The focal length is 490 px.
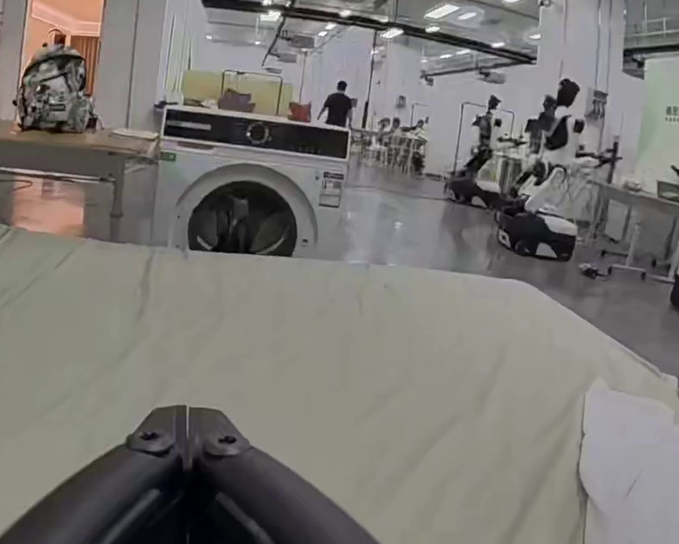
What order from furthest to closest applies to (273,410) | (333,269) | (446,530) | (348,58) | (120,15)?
(348,58) > (120,15) > (333,269) > (273,410) > (446,530)

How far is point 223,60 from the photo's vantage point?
7302 millimetres

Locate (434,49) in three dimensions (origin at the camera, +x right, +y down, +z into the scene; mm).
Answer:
(1730, -3511, 7513)

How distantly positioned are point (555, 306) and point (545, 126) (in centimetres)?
382.0

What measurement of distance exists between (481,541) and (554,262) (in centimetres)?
432.8

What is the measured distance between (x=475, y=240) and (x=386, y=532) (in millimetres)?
4574

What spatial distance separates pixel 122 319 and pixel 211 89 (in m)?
7.22

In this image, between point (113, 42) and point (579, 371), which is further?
point (113, 42)

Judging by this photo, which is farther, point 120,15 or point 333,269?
point 120,15

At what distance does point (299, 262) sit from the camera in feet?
3.30

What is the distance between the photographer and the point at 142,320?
24.44 inches

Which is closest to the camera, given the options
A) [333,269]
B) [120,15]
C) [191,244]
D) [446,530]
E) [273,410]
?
[446,530]

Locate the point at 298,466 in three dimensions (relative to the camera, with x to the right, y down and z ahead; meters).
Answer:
(-0.028, 0.177, 0.430)

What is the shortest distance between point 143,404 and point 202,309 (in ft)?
0.82

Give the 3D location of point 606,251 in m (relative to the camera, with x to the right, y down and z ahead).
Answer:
(2.874, -0.110, 4.865)

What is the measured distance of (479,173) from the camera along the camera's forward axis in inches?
268.30

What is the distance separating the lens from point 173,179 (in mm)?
1407

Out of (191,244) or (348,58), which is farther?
(348,58)

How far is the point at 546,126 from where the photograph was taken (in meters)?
4.25

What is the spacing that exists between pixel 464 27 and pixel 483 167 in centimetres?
286.0

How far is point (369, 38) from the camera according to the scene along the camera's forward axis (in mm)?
7356

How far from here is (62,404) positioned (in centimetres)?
41.5

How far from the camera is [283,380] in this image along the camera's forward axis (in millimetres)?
564
